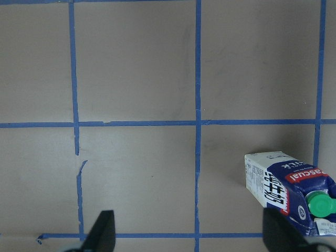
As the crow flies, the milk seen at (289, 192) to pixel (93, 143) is 0.36 m.
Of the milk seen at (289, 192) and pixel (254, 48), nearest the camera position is the milk seen at (289, 192).
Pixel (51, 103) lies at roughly 0.49 m from the camera.
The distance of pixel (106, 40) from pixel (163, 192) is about 0.33 m.
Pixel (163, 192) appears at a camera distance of 0.51 m.
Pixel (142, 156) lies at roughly 0.50 m from the camera.
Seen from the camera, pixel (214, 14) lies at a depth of 0.46 m.
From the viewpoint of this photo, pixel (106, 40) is 0.47 m away.
